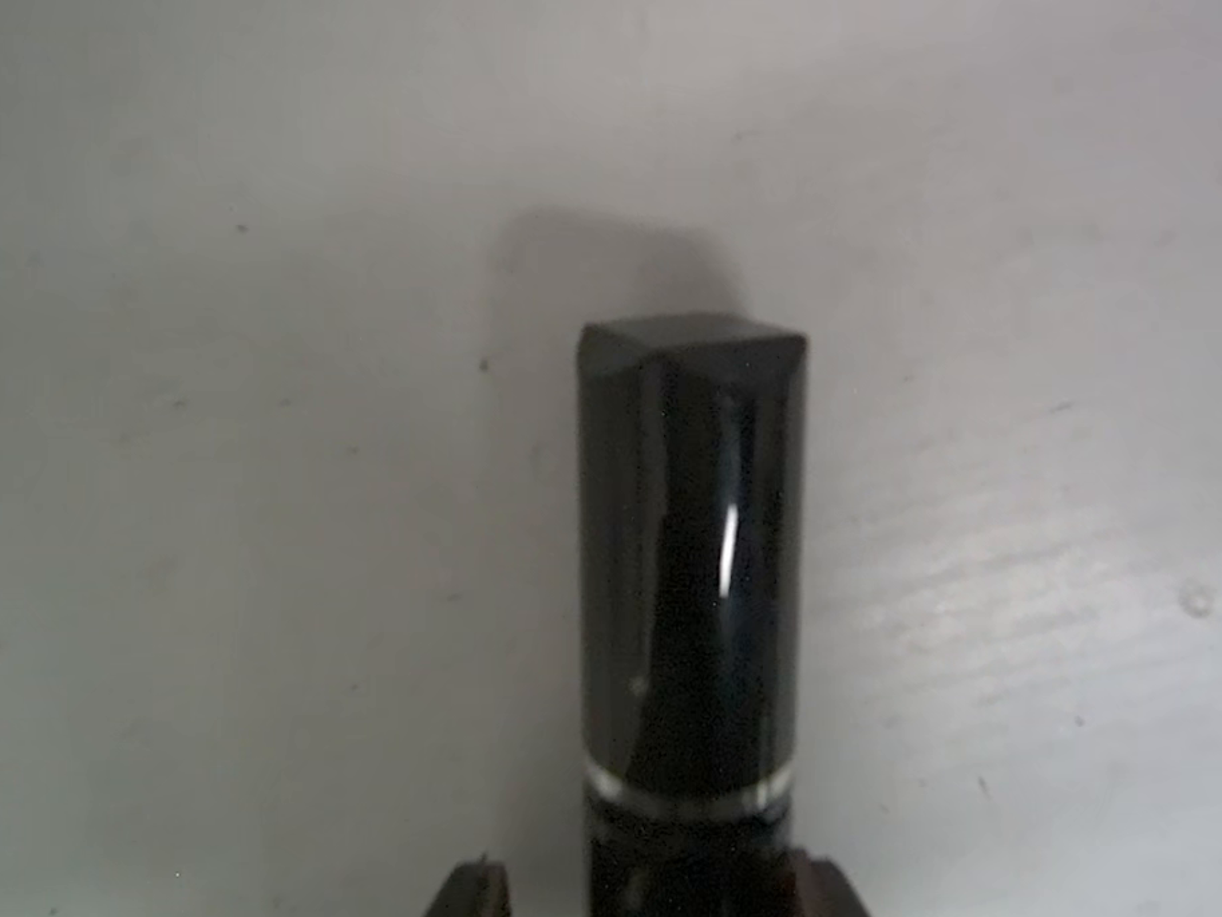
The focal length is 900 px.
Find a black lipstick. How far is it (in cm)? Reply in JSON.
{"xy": [724, 683], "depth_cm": 7.6}
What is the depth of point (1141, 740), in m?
0.097
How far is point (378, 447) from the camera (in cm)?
9.1
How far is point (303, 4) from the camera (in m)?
0.081
